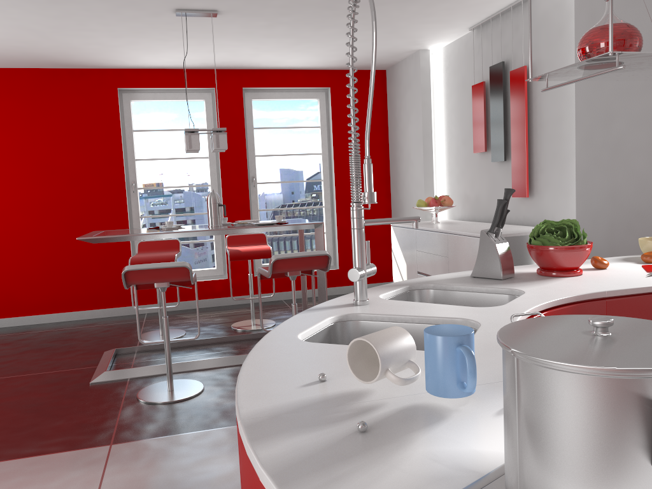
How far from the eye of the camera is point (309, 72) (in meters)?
6.39

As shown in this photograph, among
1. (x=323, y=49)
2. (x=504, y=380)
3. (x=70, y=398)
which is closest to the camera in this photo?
(x=504, y=380)

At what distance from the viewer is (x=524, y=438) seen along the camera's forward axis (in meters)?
0.51

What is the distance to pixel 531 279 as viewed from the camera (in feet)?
6.65

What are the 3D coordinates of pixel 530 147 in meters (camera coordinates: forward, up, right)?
(4.39, 0.75, 1.59)

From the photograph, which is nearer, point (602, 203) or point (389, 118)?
point (602, 203)

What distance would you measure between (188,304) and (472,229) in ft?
11.0

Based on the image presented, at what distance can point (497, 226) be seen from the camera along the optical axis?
2064mm

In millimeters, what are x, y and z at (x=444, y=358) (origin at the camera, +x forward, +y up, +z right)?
(880, -177, 185)

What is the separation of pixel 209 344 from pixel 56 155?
2713 millimetres

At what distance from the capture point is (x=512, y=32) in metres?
4.42

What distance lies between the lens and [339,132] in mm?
6530

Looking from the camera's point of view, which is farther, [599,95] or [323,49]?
[323,49]

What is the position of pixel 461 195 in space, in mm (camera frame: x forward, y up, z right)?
(5514, 482, 1321)

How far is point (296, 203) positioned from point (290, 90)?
1292 millimetres

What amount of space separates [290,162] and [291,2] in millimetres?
2567

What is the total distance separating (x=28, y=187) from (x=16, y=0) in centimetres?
243

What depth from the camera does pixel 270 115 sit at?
21.1ft

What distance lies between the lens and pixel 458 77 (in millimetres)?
5395

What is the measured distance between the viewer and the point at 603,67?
2.03 m

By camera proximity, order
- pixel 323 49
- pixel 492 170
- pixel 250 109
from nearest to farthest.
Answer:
pixel 492 170 < pixel 323 49 < pixel 250 109

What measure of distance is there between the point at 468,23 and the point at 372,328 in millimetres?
4048
